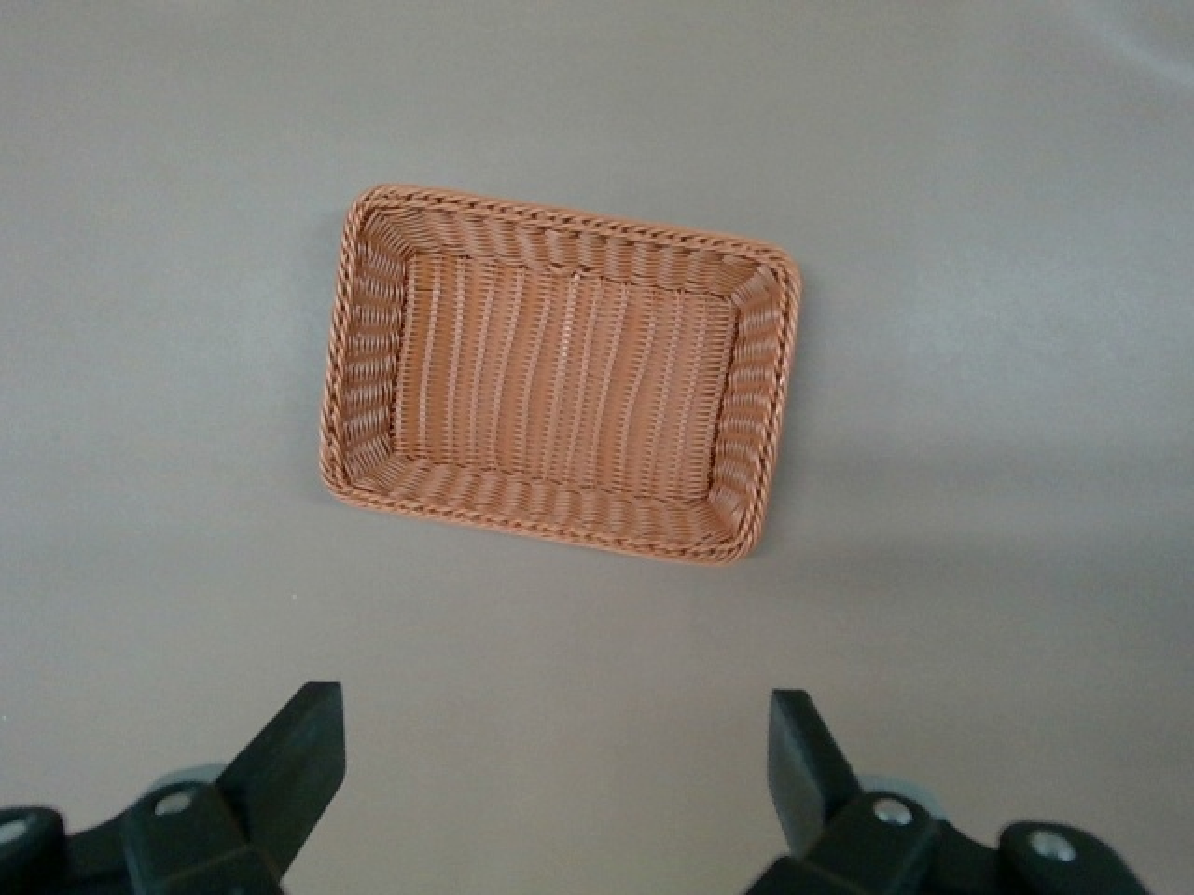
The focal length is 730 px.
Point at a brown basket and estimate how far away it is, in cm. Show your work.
Pixel: (556, 373)
Edge pixels: (331, 338), (780, 410)
Apparent size = sqrt((780 - 331)^2 + (410 - 338)^2) = 455 px
Actual size: about 34.5 cm
Depth = focal length * actual size / apparent size = 730 * 34.5 / 455 = 55.4 cm
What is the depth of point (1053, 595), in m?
0.61
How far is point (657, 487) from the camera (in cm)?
61.3
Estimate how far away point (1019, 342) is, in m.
0.59
